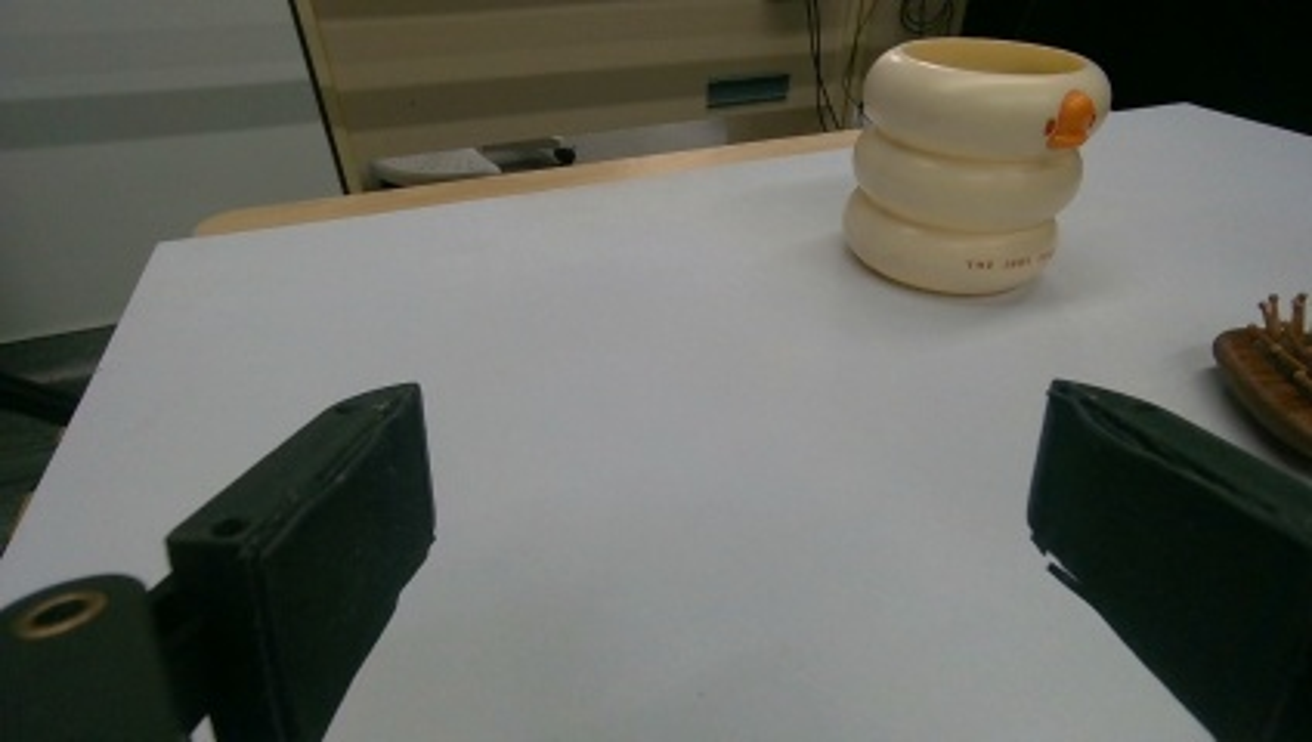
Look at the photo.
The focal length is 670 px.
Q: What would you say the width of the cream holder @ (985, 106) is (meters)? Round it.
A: It measures about 0.10 m.
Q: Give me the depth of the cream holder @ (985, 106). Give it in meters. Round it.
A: Roughly 0.27 m.
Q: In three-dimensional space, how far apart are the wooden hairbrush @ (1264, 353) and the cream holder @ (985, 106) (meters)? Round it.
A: It's about 0.14 m.
